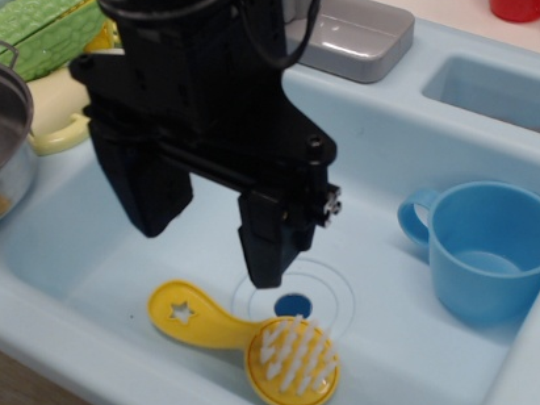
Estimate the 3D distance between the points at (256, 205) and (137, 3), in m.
0.069
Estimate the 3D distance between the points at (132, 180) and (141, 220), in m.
0.021
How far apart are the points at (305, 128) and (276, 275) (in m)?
0.056
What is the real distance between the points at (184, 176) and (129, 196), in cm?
2.7
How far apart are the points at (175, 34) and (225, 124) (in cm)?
3.5
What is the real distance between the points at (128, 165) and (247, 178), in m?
0.048
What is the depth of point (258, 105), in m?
0.246
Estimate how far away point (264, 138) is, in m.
0.235
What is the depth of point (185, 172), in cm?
30.5
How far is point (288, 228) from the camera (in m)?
0.252
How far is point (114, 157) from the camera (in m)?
0.272
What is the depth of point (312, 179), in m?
0.237
